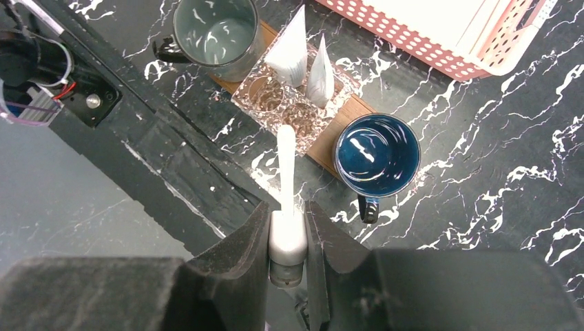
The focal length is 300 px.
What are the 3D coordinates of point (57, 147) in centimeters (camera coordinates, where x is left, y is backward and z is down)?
(35.2, -44.2, -3.2)

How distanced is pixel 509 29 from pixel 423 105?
0.13 metres

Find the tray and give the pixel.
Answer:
[342, 116]

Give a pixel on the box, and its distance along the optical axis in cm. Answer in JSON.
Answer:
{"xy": [289, 114], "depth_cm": 31.9}

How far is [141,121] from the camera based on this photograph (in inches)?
17.21

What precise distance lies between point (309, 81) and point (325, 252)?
22.9 centimetres

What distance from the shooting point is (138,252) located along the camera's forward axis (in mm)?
448

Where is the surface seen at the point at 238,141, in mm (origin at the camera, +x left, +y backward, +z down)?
(77, -429, -38)

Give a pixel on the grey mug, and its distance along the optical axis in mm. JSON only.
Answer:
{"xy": [213, 27], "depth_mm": 381}

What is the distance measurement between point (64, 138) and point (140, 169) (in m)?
0.12

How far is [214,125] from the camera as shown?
0.43m

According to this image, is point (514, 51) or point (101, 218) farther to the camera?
point (101, 218)

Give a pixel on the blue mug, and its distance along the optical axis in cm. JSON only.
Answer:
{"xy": [377, 155], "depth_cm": 39.4}

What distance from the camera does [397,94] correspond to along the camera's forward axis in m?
0.41

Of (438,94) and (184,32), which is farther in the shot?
(438,94)

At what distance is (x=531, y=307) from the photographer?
0.098 feet

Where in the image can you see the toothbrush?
[286,165]

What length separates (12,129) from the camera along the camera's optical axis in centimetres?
44.3

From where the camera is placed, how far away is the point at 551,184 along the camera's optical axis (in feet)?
1.36

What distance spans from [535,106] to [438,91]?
135mm

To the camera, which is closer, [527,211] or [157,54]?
[157,54]

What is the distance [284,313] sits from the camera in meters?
0.45
